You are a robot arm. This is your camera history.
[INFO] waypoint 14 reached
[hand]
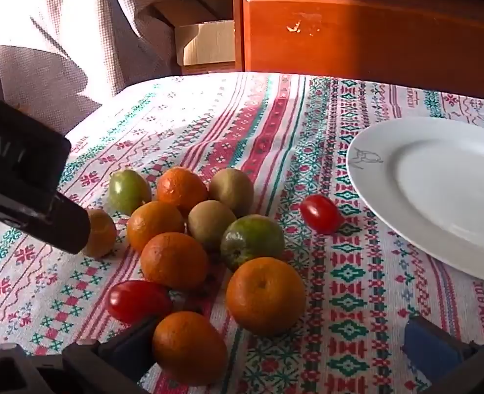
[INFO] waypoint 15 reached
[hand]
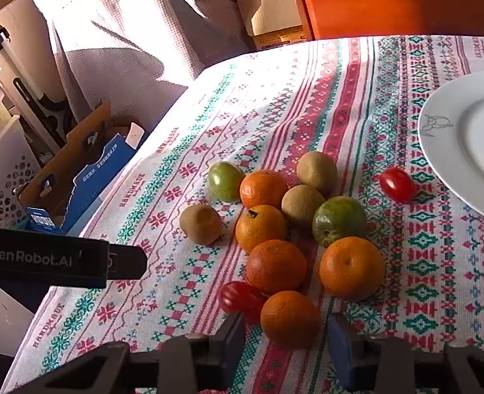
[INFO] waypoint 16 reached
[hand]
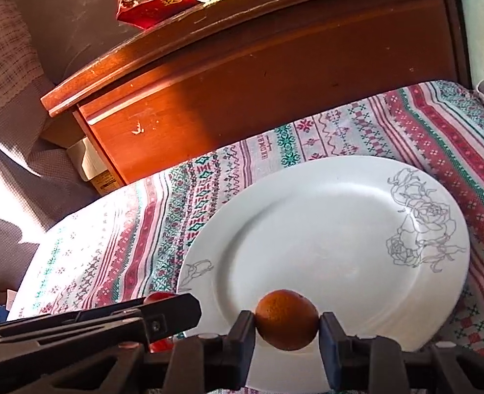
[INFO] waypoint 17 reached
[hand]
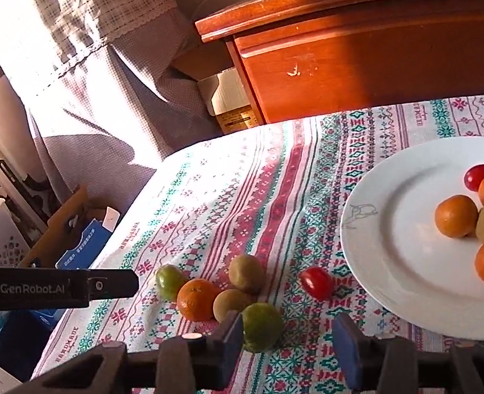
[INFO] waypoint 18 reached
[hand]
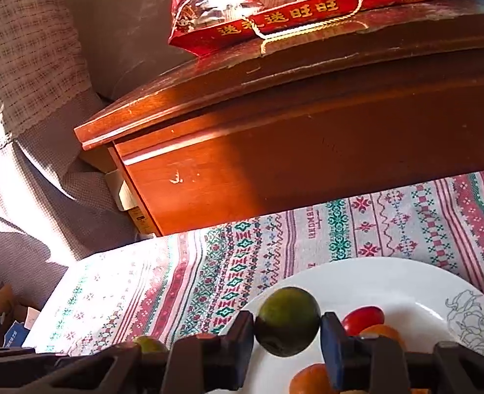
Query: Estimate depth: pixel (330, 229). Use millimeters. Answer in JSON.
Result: {"result_mm": 329}
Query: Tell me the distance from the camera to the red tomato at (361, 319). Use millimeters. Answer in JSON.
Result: {"result_mm": 208}
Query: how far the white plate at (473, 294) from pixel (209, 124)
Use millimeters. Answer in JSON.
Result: {"result_mm": 271}
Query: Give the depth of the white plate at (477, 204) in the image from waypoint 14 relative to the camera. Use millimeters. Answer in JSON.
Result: {"result_mm": 209}
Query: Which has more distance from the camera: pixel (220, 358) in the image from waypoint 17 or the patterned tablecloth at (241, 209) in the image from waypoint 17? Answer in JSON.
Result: {"result": "patterned tablecloth at (241, 209) in the image from waypoint 17"}
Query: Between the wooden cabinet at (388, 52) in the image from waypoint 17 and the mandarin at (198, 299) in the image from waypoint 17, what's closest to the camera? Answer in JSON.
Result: {"result": "mandarin"}
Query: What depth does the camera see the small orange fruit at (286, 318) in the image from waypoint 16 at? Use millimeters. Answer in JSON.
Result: {"result_mm": 134}
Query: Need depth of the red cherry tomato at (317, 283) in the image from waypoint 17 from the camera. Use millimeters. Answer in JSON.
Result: {"result_mm": 233}
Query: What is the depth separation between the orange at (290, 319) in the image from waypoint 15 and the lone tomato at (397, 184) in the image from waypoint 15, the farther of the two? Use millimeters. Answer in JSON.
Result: {"result_mm": 65}
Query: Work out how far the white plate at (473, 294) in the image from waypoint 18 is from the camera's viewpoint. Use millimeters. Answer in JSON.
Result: {"result_mm": 195}
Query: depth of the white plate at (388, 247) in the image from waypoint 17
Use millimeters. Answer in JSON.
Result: {"result_mm": 236}
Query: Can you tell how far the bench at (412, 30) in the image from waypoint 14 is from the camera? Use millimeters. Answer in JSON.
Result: {"result_mm": 343}
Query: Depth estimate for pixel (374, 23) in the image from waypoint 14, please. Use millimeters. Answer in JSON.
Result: {"result_mm": 355}
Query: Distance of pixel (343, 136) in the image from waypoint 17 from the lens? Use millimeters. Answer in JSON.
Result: {"result_mm": 389}
